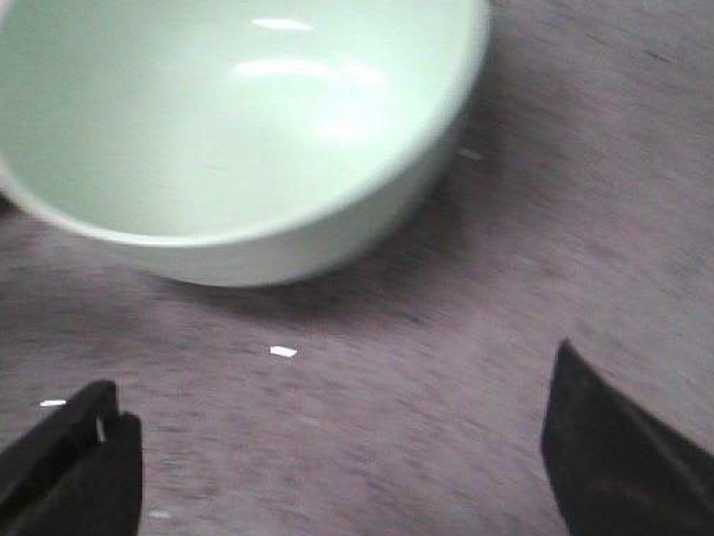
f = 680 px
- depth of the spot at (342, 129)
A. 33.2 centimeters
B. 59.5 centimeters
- A.
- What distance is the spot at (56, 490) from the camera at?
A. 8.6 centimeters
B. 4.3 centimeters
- A.
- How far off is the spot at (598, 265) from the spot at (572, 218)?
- 2.5 centimeters.
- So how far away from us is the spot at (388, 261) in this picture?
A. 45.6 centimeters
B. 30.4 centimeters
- B.
